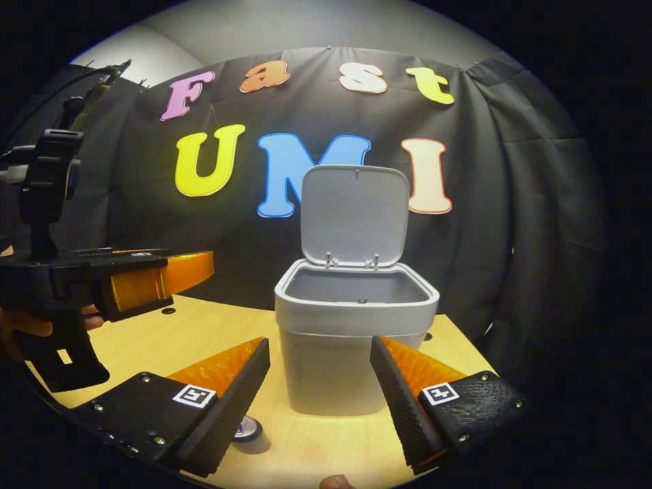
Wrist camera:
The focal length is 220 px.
The camera sees the table at (164,339) at a depth of 399mm.
The point at (324,87) sits 575mm from the camera.
From the viewpoint of this photo, the point at (352,161) is 608mm away.
The distance between the lens and the bin at (337,370) is 237mm.
Between the point at (407,208) and the point at (253,210), the one more in the foreground is the point at (407,208).
The distance from the camera to the point at (298,400) is 263mm.
The range from the camera to the point at (242,396) is 76mm.
The estimated depth of the point at (319,242) from the camera is 395mm.
